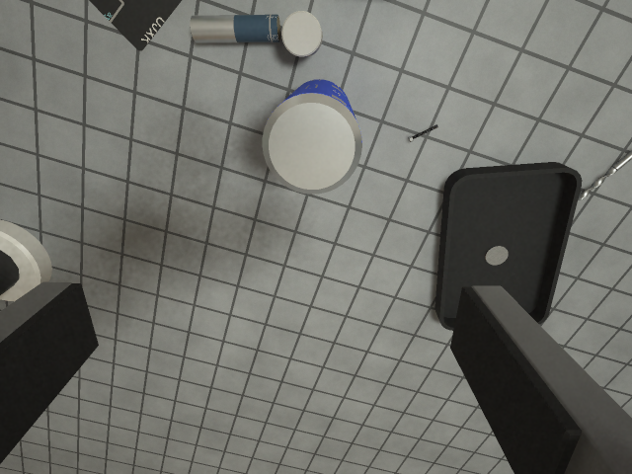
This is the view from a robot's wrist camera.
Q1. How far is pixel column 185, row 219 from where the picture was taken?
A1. The depth is 35.6 cm.

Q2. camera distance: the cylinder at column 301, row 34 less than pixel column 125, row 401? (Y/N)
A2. Y.

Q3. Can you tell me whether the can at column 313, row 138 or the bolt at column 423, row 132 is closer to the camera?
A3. The can sits closer.

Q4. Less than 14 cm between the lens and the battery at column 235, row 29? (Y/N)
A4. N.

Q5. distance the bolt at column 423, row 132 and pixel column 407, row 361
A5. Looks like 26.9 cm.

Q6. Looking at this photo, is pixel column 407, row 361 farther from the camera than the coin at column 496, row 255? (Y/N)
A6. Y.

